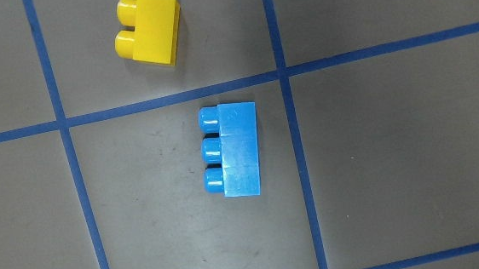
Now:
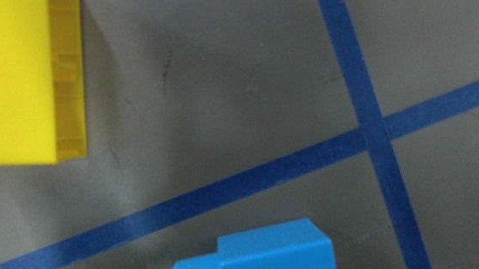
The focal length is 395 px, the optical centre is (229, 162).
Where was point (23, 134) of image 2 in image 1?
[161, 53]
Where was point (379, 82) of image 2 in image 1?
[286, 53]
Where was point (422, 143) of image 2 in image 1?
[300, 79]
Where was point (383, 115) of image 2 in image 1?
[286, 66]
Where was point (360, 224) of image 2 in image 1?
[272, 107]
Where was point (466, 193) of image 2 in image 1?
[315, 101]
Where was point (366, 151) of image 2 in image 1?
[278, 79]
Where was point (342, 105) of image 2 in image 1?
[271, 60]
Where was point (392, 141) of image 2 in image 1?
[289, 77]
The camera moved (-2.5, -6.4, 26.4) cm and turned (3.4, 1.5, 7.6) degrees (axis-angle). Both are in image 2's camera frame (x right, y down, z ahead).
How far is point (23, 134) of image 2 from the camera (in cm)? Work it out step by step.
Same point in image 1: (161, 53)
Lens distortion: small
Without the rotation = (161, 53) rotated by (-3.4, -1.5, -7.6) degrees = (139, 88)
Parallax in x = 139 - 23 = 116 px
Pixels from centre = 139 - 229 = -90 px
Depth = (focal length * move right - pixels from centre * move ahead) / parallax = (395 * (-2.5) - (-90) * 26.4) / 116 = (-987.5 - (-2376)) / 116 = 1388.5 / 116 = 12.0 cm
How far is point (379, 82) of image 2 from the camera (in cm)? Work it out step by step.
Same point in image 1: (286, 53)
Lens distortion: small
Without the rotation = (286, 53) rotated by (-3.4, -1.5, -7.6) degrees = (262, 72)
Parallax in x = 262 - 379 = -117 px
Pixels from centre = 262 - 229 = 33 px
Depth = (focal length * move right - pixels from centre * move ahead) / parallax = (395 * (-2.5) - 33 * 26.4) / (-117) = (-987.5 - 871.2) / (-117) = -1858.7 / (-117) = 15.9 cm
